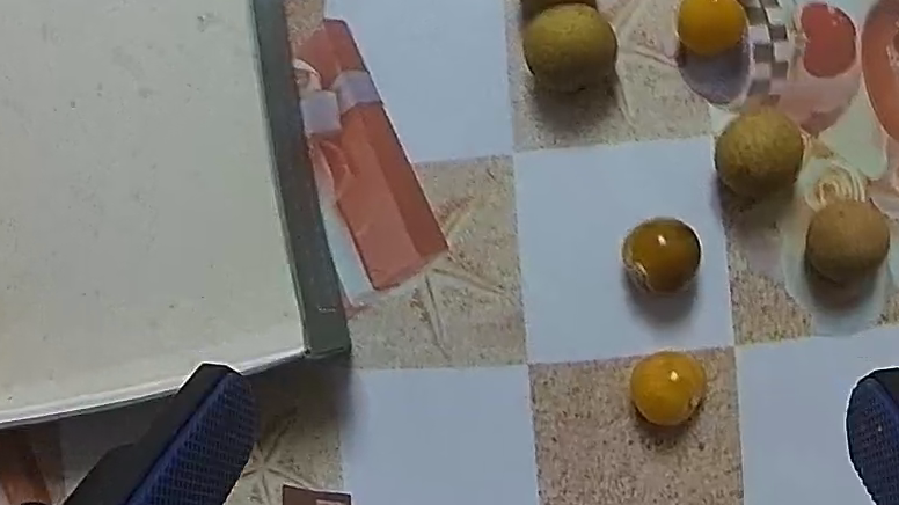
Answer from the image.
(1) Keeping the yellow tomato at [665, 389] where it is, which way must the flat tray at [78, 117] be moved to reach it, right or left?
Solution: right
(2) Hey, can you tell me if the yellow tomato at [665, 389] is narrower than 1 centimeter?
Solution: no
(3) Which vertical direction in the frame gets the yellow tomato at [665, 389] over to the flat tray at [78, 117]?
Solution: up
